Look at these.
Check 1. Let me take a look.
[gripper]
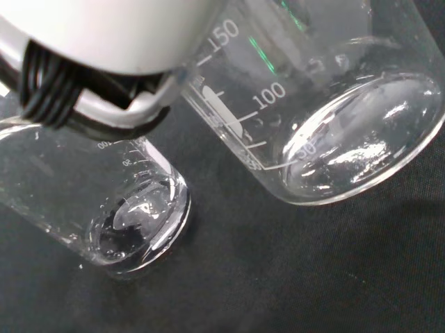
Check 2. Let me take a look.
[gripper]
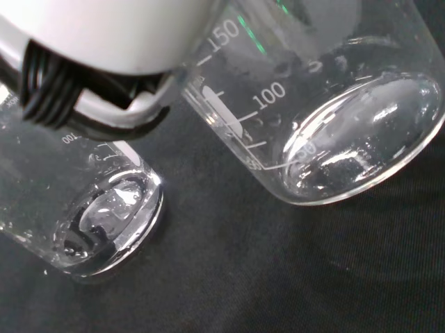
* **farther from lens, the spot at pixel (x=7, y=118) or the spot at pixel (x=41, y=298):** the spot at pixel (x=41, y=298)
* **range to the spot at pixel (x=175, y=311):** 15 cm
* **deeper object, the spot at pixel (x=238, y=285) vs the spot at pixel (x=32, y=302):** the spot at pixel (x=32, y=302)
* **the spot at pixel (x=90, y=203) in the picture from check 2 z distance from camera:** 18 cm
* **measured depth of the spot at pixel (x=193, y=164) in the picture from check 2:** 21 cm
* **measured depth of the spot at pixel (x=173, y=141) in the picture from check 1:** 27 cm
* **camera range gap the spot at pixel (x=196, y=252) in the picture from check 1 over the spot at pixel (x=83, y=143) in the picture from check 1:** 3 cm
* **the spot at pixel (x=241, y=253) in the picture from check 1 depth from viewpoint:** 18 cm
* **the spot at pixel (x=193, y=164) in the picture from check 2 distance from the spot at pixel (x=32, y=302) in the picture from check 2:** 10 cm
